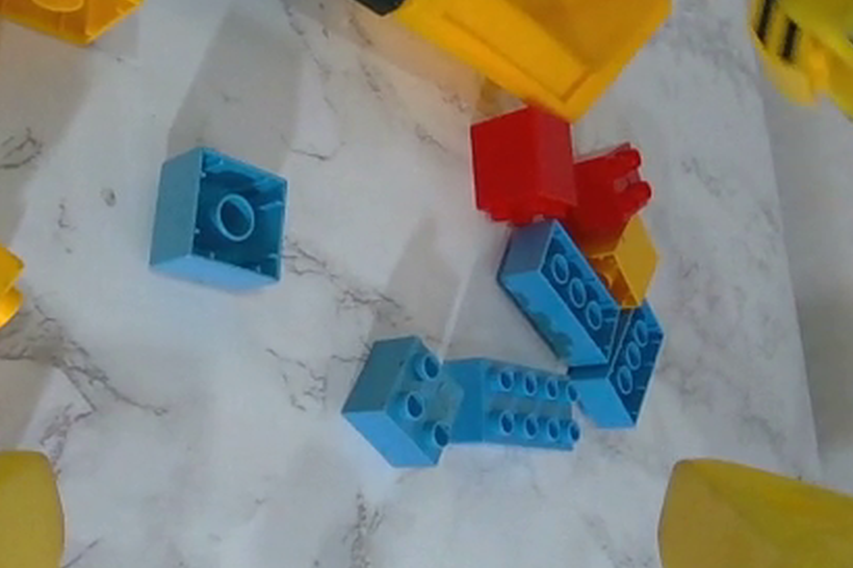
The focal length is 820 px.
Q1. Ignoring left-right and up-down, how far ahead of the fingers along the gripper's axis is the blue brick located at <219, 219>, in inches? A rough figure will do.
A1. 5 in

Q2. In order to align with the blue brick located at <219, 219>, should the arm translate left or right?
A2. left

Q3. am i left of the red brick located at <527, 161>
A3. yes

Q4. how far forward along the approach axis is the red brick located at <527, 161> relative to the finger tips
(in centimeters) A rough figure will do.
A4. 24 cm

